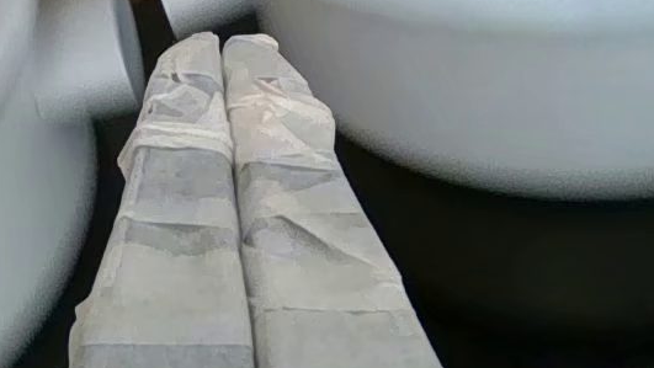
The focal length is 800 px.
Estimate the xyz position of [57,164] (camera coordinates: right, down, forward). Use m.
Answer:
(-0.129, -0.009, 0.371)

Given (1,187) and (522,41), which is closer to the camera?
(522,41)

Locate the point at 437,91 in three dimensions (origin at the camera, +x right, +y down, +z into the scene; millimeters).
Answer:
(41, -36, 321)

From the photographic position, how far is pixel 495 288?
35.2cm

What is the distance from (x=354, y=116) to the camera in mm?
362

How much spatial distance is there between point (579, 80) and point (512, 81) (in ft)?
0.069

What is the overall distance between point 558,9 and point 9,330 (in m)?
0.261

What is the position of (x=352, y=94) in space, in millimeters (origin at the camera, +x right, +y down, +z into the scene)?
(10, -39, 350)

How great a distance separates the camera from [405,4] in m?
0.286

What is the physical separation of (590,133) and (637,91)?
25 millimetres

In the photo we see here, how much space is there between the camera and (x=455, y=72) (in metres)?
0.308

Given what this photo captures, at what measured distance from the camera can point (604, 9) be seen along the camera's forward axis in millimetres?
265

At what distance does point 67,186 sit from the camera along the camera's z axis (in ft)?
1.241

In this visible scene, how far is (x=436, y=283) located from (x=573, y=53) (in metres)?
0.116

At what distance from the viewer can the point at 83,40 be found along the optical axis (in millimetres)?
363

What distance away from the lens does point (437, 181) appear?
1.256 feet

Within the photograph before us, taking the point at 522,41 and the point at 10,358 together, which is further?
the point at 10,358

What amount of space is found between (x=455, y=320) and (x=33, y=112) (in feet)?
0.664

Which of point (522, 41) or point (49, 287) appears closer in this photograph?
point (522, 41)

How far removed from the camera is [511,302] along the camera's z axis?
1.139 feet
